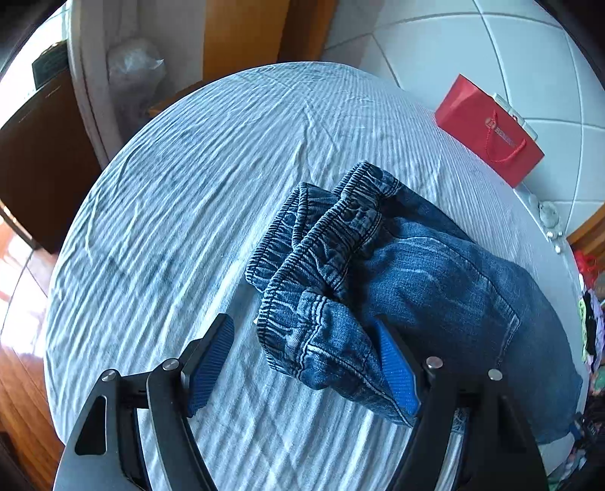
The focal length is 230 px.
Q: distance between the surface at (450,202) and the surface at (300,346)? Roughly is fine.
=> I get 26 cm.
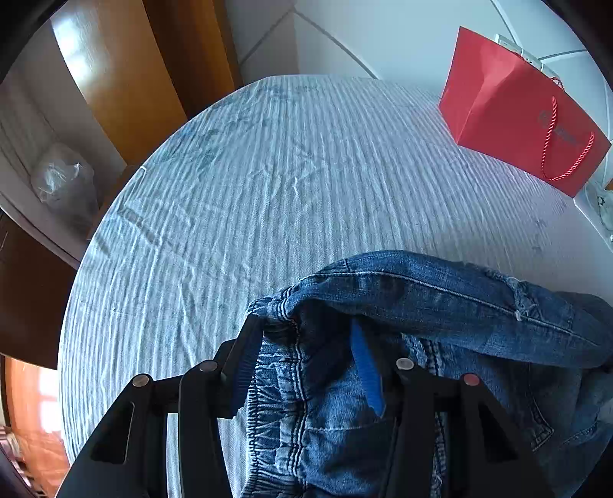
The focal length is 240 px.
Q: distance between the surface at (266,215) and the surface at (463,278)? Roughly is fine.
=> I get 13 cm.
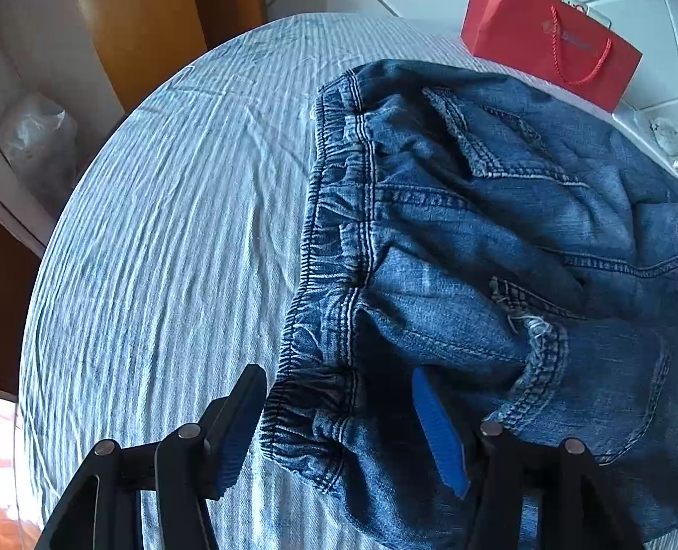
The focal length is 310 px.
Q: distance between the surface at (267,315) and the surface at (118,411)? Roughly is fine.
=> I get 10 cm.
